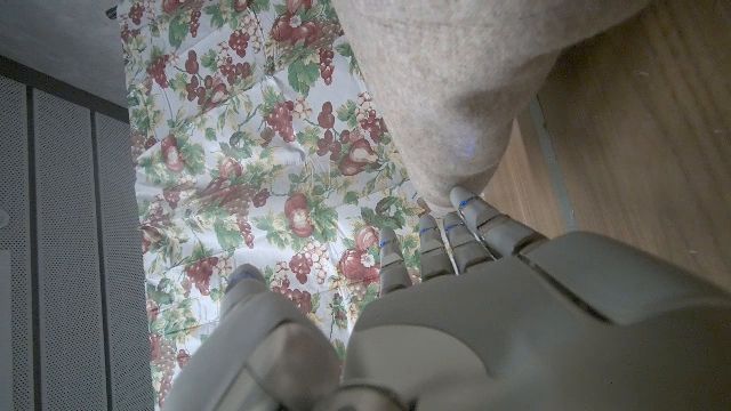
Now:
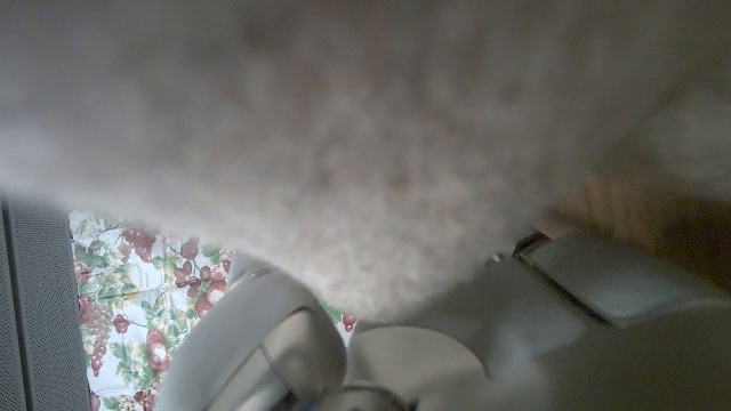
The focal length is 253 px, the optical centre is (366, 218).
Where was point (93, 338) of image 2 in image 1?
[160, 375]
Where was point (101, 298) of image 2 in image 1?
[166, 334]
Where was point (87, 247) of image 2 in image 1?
[156, 285]
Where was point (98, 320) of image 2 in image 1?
[164, 356]
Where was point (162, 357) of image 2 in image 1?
hidden
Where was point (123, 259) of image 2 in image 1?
[185, 294]
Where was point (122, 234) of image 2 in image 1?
[184, 270]
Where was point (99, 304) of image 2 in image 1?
[165, 339]
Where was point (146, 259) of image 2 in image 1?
[205, 292]
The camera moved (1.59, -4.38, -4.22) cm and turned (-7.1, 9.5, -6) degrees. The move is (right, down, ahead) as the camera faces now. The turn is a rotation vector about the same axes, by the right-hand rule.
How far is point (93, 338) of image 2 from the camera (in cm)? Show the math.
In image 1: (160, 375)
Lens distortion: small, but non-square pixels can throw off triangulation
Estimated depth ≈ 60.2 cm
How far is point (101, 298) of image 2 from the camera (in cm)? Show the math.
In image 1: (166, 334)
Lens distortion: small, but non-square pixels can throw off triangulation
Estimated depth ≈ 59.7 cm
